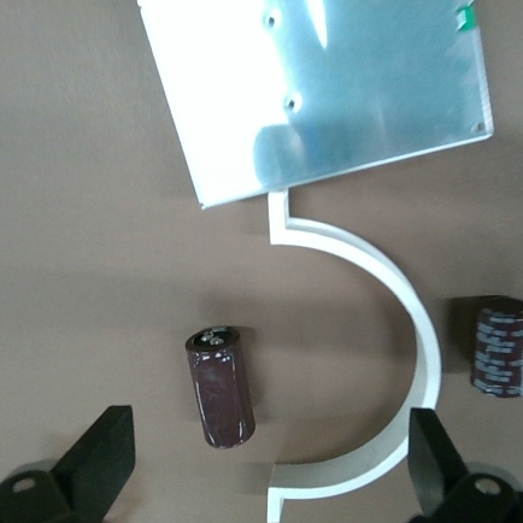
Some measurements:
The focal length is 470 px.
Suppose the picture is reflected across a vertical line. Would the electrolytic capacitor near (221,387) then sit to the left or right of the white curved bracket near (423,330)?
right
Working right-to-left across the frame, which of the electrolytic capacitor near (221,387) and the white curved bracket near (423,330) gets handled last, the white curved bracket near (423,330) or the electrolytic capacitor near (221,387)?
the electrolytic capacitor
